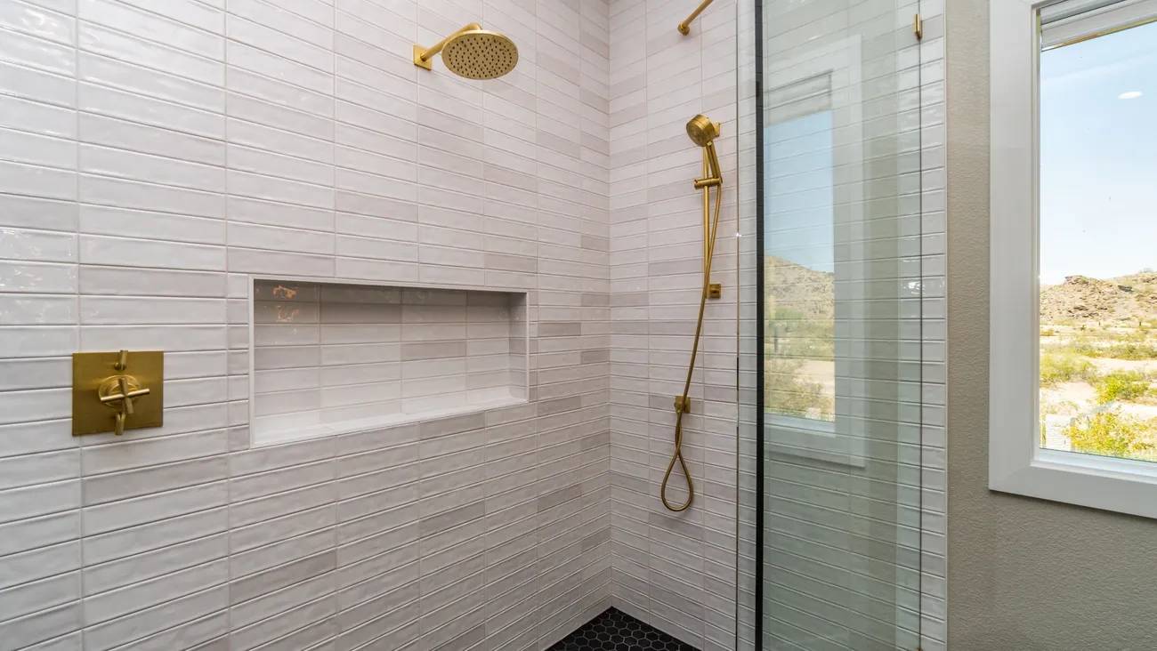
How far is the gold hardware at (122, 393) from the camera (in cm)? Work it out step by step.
Edges: (71, 392), (163, 392)
True size ≈ 17.6 cm
Size in pixels = 163 - 71 = 92 px
Focal length ≈ 470 px
Distance from the camera = focal length · true size / size in pixels = 470 · 17.6 / 92 = 89.9 cm
